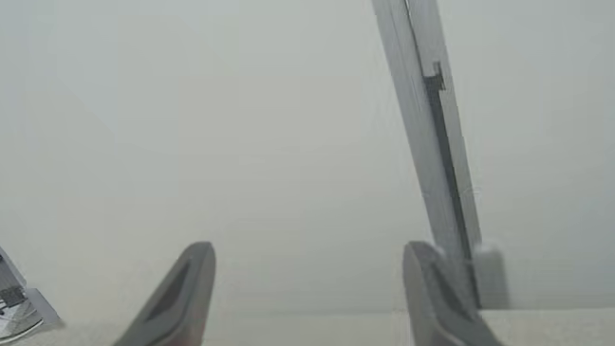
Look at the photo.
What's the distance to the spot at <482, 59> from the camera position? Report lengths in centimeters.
54.6 cm.
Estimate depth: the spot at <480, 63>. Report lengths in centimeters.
54.8 cm.
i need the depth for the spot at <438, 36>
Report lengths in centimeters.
55.4 cm.
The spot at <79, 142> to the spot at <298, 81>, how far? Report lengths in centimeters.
42.8 cm.
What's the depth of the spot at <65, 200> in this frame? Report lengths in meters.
0.891 m.
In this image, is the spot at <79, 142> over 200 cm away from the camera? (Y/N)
N.
